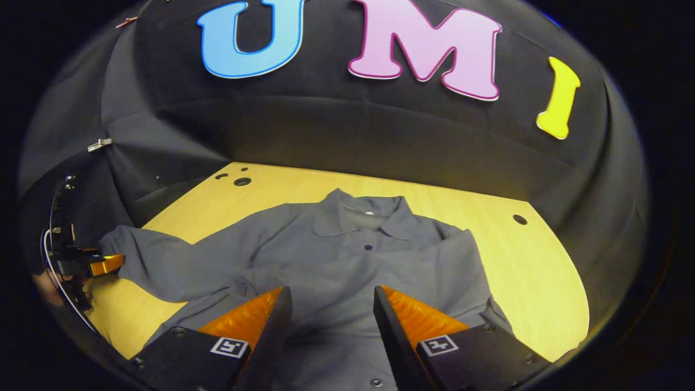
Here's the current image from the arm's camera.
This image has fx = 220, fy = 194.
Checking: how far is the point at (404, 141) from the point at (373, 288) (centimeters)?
40.1 cm
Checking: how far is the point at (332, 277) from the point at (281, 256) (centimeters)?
9.7 cm
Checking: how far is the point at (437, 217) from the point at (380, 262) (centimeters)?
22.2 cm
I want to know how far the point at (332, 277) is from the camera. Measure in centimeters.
30.3 cm
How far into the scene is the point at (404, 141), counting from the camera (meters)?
0.516 m
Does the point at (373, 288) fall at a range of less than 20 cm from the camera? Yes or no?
no
